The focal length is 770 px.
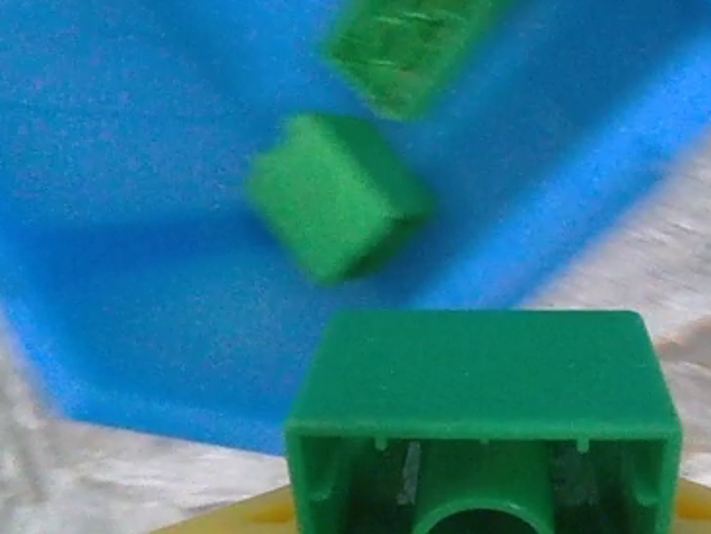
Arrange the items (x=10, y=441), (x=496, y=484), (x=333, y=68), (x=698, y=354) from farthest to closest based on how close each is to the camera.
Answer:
(x=10, y=441), (x=333, y=68), (x=698, y=354), (x=496, y=484)

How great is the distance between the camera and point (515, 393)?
0.067 m

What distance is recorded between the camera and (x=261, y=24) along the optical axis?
0.837ft

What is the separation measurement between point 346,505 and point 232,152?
0.181m

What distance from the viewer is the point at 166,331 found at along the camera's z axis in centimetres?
18.2

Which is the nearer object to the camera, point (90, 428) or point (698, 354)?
point (698, 354)

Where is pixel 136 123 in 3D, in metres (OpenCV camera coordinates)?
(-0.061, -0.041, 0.226)

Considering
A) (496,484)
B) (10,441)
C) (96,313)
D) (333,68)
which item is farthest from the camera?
(10,441)

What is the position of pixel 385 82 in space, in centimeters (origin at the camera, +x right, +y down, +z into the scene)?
(0.9, -5.3, 21.8)

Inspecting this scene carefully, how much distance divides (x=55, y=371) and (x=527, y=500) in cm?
12.2

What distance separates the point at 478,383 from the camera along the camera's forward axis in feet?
0.227

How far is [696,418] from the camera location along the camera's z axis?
0.662 feet

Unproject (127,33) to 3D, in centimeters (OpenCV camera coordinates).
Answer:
(-7.2, -7.5, 25.3)

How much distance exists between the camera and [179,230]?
20.8 centimetres

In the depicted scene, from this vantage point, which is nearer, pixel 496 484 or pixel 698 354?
pixel 496 484

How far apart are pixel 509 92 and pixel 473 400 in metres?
0.165

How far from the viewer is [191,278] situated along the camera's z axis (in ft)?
0.650

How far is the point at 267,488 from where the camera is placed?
282 mm

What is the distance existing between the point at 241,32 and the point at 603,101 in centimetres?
12.5

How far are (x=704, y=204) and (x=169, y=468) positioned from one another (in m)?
0.217

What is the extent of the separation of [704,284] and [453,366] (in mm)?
151

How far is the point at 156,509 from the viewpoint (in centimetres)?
31.1
